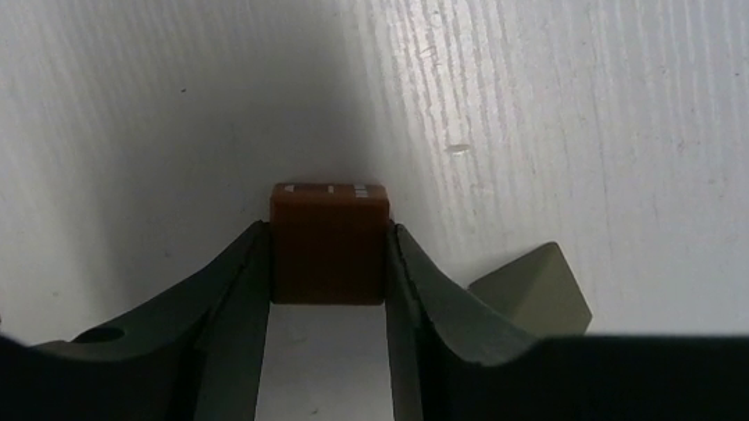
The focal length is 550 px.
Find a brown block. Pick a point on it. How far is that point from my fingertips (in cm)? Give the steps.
Where the fingertips would meet: at (330, 235), depth ≈ 14.9 cm
Brown block: at (330, 228), depth ≈ 13.7 cm
Ahead = object depth - fingertip depth = 13.7 - 14.9 = -1.2 cm
Right of the fingertips ≈ 0.0 cm
Down from the fingertips ≈ -0.3 cm
Total distance = √(ahead² + right² + down²) = √((-1.2)² + 0.0² + (-0.3)²) = 1.2 cm
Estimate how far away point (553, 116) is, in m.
0.15
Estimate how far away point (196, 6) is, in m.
0.14
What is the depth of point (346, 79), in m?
0.14
